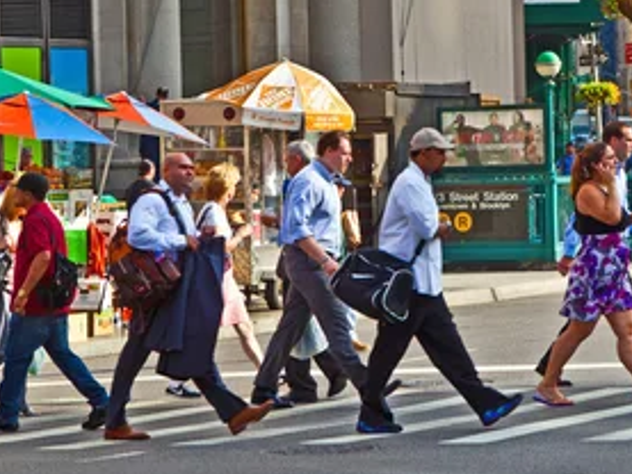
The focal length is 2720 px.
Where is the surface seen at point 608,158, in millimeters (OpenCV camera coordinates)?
(1933, -521, 18000)

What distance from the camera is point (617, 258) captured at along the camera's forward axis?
18.1 m

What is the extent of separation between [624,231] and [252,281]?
40.0 ft

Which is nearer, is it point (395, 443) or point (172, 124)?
point (395, 443)

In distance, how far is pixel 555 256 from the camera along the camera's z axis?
1504 inches

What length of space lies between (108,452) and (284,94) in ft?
61.6

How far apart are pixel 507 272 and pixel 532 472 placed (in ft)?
76.6

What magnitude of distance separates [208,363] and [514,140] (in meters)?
21.4

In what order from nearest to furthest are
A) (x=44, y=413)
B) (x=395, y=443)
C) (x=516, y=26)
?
(x=395, y=443) < (x=44, y=413) < (x=516, y=26)

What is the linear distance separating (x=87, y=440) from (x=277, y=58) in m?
27.6

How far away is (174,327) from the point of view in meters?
17.0

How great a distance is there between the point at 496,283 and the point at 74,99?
8107mm

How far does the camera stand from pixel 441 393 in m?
19.7

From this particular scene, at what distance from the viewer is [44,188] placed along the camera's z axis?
59.7 feet

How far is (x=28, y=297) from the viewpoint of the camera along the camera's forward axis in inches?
708

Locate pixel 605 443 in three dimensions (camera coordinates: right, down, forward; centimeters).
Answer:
(168, 119, 1579)

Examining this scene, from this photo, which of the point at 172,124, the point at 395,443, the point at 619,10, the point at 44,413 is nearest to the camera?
the point at 395,443

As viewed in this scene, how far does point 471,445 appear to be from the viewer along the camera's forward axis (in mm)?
15973

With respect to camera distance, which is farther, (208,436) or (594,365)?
(594,365)

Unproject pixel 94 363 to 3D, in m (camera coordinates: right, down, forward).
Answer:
(-2.01, 1.15, 24.75)

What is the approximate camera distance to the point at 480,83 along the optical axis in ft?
159

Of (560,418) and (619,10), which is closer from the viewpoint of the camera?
(560,418)

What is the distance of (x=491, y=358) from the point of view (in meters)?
23.0
